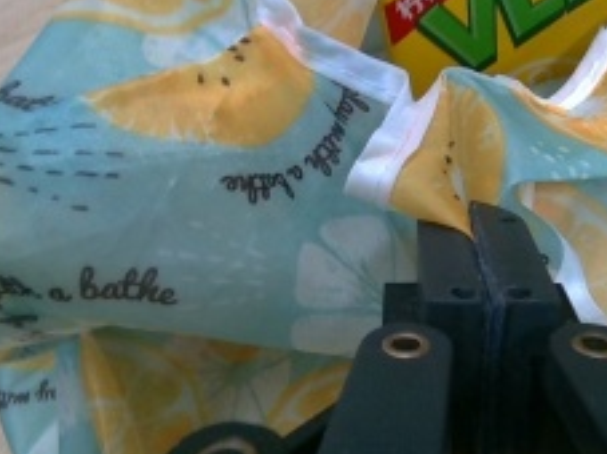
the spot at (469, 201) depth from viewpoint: 10 cm
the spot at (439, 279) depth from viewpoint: 8 cm
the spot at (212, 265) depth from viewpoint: 9 cm
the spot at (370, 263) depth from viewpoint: 10 cm
